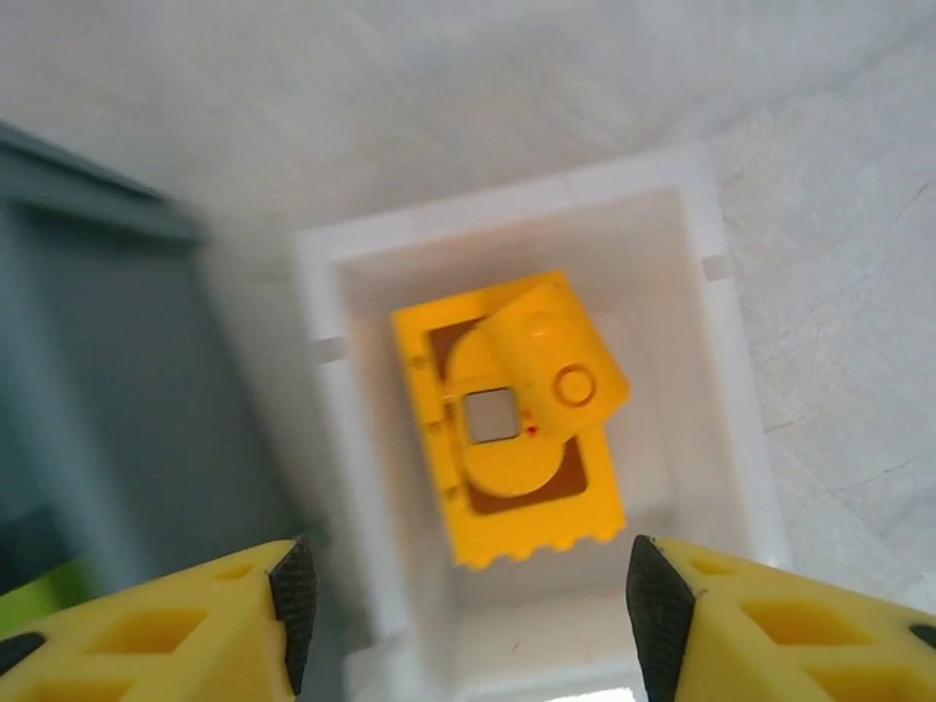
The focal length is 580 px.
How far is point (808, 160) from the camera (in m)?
0.23
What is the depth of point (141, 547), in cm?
13.8
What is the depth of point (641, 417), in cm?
23.6
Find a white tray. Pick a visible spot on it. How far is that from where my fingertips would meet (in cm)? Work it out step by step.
Where the fingertips would meet: pixel (470, 569), depth ≈ 9.3 cm
White tray: pixel (537, 628), depth ≈ 22.7 cm
Ahead = object depth - fingertip depth = 22.7 - 9.3 = 13.4 cm
Right of the fingertips ≈ 2.9 cm
Down from the fingertips ≈ 7.4 cm
Straight-line distance = √(ahead² + right² + down²) = √(13.4² + 2.9² + 7.4²) = 15.6 cm
